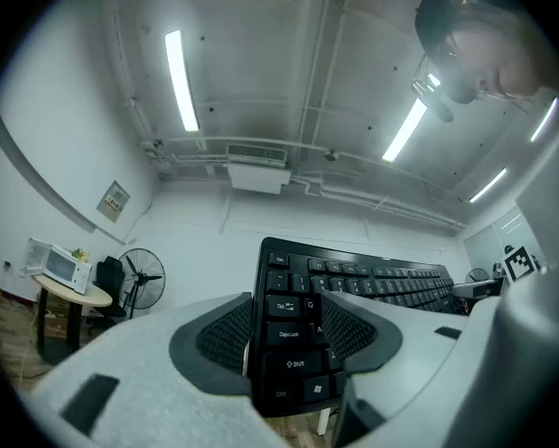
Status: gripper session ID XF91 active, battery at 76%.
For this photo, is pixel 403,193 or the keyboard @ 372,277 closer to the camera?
The keyboard @ 372,277 is nearer the lens.
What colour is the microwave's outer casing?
The microwave's casing is white.
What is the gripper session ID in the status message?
The gripper session ID is XF91.
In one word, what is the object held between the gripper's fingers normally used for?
Typing
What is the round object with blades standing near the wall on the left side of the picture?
It is an electric fan.
